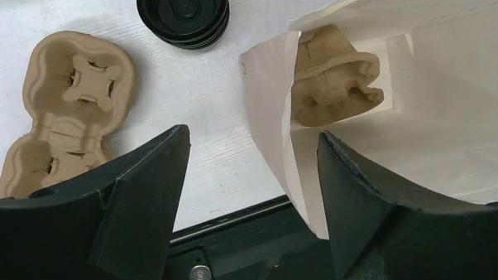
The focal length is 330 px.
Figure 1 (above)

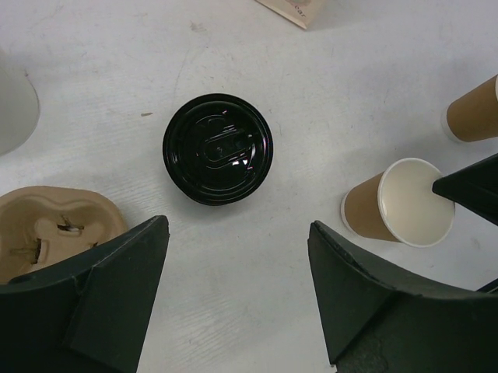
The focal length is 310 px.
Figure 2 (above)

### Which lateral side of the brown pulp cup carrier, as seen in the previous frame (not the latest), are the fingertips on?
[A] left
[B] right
B

